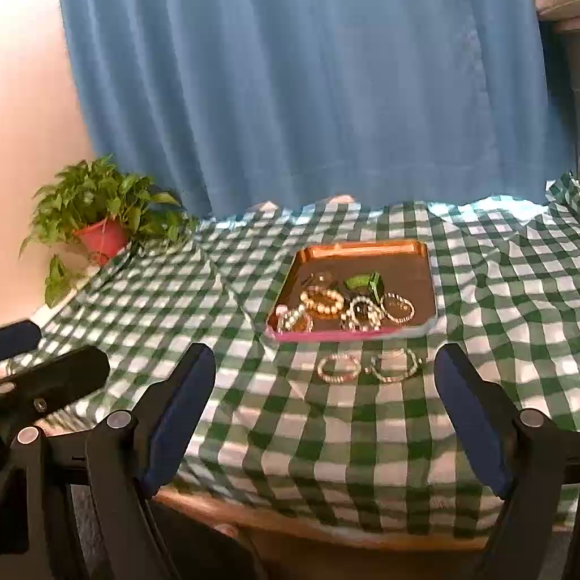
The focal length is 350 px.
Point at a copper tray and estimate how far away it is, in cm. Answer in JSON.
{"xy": [403, 262], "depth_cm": 61.4}
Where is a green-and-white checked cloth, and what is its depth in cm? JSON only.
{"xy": [557, 316], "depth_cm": 39.8}
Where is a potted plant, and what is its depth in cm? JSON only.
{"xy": [101, 209], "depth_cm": 75.8}
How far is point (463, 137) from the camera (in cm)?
64.9
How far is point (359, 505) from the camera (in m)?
0.306
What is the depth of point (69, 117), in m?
0.792
